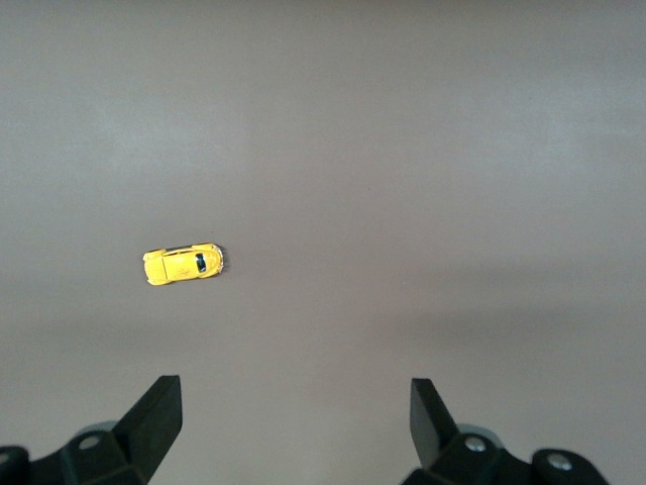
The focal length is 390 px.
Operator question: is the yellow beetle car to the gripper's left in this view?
yep
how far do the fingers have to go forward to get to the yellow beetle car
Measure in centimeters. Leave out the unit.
36.3
